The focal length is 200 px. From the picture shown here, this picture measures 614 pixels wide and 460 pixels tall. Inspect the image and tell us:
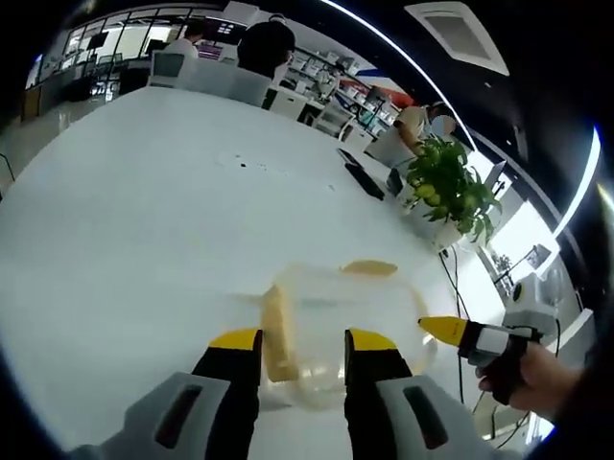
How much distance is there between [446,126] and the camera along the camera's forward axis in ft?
3.283

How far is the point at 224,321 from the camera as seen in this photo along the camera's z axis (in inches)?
6.34

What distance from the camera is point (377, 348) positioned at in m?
0.078

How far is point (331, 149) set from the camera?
0.720 meters

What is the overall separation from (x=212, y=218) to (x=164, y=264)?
0.293 feet

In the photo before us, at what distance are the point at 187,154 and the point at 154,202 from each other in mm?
138

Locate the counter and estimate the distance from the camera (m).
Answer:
(144, 220), 0.177 m

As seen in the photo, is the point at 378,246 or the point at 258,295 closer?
the point at 258,295

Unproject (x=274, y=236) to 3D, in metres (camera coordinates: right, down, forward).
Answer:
(-0.038, -0.002, 0.266)

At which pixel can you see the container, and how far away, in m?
(336, 321), 0.219 m

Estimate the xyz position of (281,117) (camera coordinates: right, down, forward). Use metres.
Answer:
(-0.097, -0.523, 0.766)

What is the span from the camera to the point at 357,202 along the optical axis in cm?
48.1

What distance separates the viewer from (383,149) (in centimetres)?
130.0

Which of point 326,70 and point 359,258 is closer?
point 359,258

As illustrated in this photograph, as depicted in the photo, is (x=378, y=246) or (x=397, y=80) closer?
(x=378, y=246)

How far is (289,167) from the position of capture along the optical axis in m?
0.431

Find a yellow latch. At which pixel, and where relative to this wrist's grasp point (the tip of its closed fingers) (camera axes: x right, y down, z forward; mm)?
(278, 335), offset (-13, 9, -12)

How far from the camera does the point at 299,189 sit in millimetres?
384

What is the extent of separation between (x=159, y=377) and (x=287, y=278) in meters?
0.172

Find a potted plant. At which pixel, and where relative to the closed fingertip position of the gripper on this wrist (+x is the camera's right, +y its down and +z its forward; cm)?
(446, 186), offset (40.9, -19.7, 33.5)

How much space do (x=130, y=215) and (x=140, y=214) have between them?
1.3 centimetres
